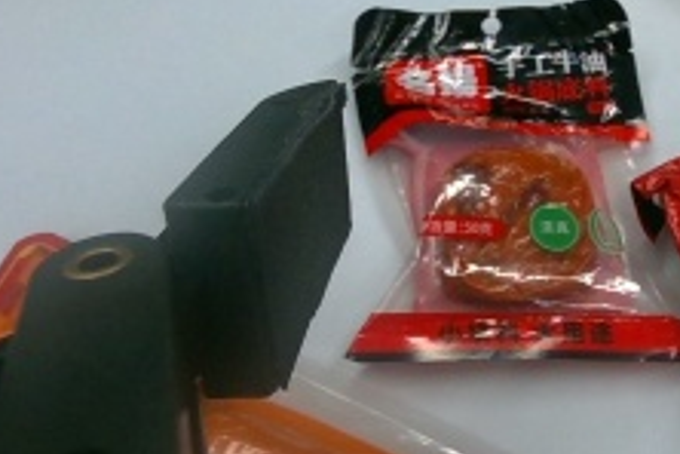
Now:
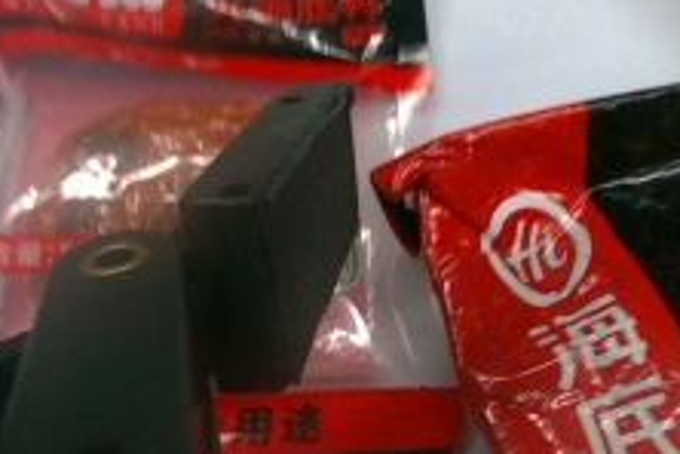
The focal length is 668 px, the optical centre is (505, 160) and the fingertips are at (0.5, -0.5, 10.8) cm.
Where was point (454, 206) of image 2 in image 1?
out of view
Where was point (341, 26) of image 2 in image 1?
[586, 101]
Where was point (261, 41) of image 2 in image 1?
[538, 113]
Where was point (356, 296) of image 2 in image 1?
[622, 259]
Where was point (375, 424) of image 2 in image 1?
[643, 336]
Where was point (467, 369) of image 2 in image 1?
out of view
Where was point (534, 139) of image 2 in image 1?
out of view
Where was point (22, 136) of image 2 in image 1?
[422, 170]
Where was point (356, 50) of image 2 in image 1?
[596, 116]
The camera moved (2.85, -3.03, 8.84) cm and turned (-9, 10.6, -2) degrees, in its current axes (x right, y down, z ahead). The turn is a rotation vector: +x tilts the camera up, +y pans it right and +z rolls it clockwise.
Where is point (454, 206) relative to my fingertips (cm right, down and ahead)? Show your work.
Match in image 1: out of view, so can't triangulate
Depth by eye ≈ 13.8 cm
Right of the camera = (x − centre x) × depth / focal length = (454 − 505) × 13.8 / 668 = -1.1 cm
Down from the camera = (y − centre y) × depth / focal length = (206 − 160) × 13.8 / 668 = 1.0 cm
Offset = (right, down, depth) − fingertips = (-1.1, 1.0, 13.8) − (0.5, -0.5, 10.8) = (-1.6, 1.5, 3.0) cm
Would the fingertips close on that exact spot? no
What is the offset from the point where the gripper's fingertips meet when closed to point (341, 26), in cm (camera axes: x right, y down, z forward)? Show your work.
Match in image 1: (586, 101)
Lens distortion: small
Without the rotation = (586, 101) rotated by (9, -10.6, 2) degrees = (466, -6)
Shift in x = 466 − 341 = 125 px
Pixels from centre = 466 − 505 = -39 px
Depth = (focal length × move right − pixels from centre × move ahead) / shift = (668 × 2.85 − (-39) × 8.84) / 125 = (1903.8 − (-344.76)) / 125 = 2248.56 / 125 = 18.0 cm
Right of the camera = (x − centre x) × depth / focal length = (341 − 505) × 18.0 / 668 = -4.4 cm
Down from the camera = (y − centre y) × depth / focal length = (26 − 160) × 18.0 / 668 = -3.6 cm
Offset = (right, down, depth) − fingertips = (-4.4, -3.6, 18.0) − (0.5, -0.5, 10.8) = (-4.9, -3.1, 7.2) cm
Would the fingertips close on that exact spot? no
